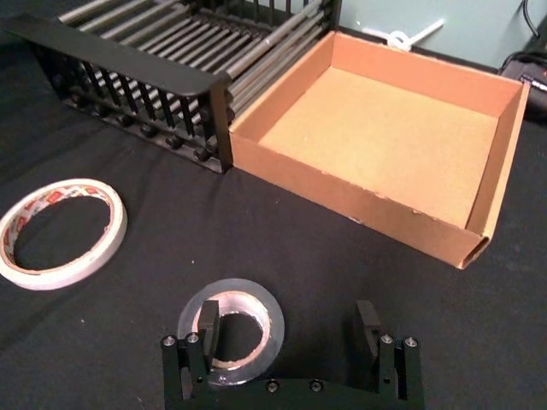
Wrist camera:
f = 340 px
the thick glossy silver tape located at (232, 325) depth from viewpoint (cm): 21
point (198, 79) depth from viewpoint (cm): 23
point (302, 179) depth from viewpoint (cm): 26
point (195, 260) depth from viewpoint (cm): 24
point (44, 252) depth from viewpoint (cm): 25
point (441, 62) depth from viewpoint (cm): 33
